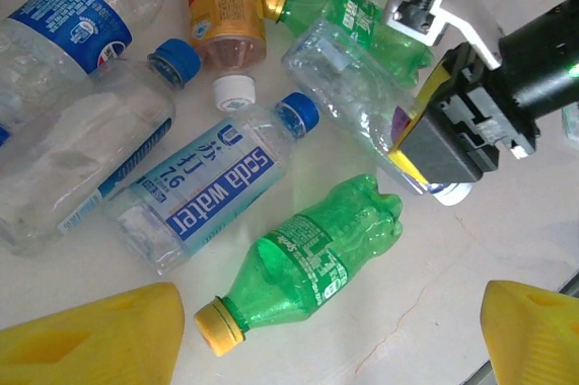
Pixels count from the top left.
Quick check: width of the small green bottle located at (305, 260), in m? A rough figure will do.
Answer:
0.06
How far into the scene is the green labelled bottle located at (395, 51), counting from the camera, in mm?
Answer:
354
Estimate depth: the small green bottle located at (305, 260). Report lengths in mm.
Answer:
251
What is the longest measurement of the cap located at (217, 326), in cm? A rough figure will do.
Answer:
3
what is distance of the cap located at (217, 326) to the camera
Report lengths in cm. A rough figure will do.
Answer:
23
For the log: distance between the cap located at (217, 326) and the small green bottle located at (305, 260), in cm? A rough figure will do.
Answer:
6
